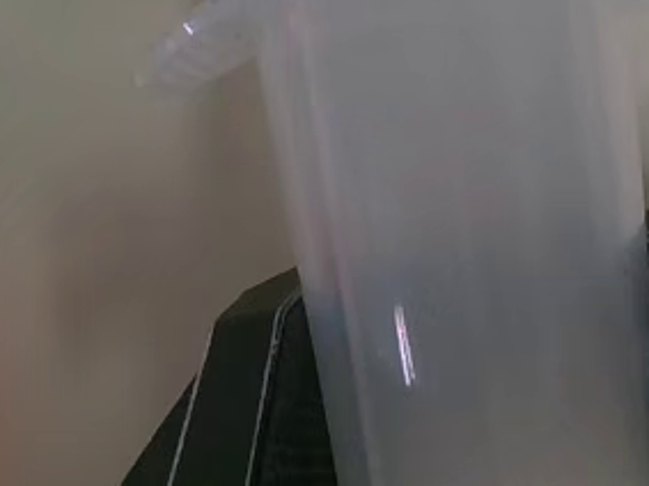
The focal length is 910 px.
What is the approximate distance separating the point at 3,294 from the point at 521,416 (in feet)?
0.197

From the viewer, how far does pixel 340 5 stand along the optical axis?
7.5 centimetres

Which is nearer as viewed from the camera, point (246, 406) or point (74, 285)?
point (246, 406)

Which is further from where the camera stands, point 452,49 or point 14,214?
point 14,214

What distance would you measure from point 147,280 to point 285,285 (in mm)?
21

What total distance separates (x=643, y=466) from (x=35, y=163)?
7.2 cm

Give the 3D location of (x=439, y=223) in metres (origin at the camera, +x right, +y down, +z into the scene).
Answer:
(0.010, -0.002, 0.076)

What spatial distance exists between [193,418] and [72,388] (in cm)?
3.4

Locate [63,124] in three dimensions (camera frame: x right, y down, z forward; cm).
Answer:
(-2.9, -1.3, 10.3)

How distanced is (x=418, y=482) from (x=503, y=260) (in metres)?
0.021

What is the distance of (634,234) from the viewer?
0.078m

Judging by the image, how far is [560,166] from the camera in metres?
0.076

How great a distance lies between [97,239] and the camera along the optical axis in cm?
10.2

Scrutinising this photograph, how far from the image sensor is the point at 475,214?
7.6cm

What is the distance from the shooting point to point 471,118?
7.5 centimetres

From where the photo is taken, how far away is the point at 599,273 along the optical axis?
0.254ft

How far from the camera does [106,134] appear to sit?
10.2 cm

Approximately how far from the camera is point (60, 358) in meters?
0.103

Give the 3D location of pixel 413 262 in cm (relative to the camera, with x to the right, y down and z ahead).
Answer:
(0.8, 0.2, 7.7)

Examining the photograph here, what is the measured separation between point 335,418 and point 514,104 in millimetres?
32
